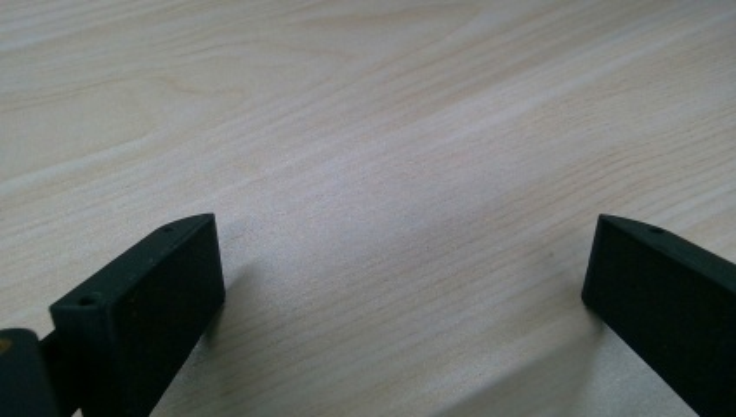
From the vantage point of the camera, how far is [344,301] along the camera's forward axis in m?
0.130

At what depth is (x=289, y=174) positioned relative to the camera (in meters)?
0.157

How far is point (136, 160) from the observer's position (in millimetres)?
158

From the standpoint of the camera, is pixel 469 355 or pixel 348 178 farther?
pixel 348 178

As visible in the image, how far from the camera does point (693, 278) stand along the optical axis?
7.1cm

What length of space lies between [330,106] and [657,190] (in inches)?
5.63

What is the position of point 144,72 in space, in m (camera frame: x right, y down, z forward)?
(-0.109, -0.067, 0.182)

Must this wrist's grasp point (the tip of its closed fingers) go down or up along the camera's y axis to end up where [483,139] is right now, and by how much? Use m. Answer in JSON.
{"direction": "up", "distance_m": 0.038}

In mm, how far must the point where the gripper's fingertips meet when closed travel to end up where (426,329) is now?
36

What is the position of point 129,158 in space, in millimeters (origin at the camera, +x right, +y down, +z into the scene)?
(-101, -21, 158)

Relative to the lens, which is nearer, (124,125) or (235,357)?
(235,357)

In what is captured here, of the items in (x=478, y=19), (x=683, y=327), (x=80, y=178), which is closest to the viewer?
(x=683, y=327)

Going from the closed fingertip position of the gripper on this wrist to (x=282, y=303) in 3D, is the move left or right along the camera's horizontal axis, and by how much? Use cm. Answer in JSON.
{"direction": "left", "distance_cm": 3.9}

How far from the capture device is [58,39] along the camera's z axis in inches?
7.55

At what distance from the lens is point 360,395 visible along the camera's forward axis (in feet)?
0.384

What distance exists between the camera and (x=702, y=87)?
0.585ft

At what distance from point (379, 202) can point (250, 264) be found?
5.3 centimetres

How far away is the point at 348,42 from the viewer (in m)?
0.194

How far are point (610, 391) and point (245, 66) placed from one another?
0.199 metres

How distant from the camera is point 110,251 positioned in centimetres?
13.9

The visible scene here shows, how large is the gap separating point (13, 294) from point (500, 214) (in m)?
0.180

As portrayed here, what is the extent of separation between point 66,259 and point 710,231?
243 mm

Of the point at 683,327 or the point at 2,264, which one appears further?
the point at 2,264

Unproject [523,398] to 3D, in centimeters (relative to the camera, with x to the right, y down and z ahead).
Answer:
(4.8, 5.9, 11.6)

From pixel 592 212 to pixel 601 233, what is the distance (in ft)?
0.200

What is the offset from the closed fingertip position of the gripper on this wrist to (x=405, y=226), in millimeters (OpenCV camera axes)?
(4, -1, 30)

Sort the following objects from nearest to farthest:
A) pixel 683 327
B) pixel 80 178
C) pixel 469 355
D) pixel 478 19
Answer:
pixel 683 327, pixel 469 355, pixel 80 178, pixel 478 19
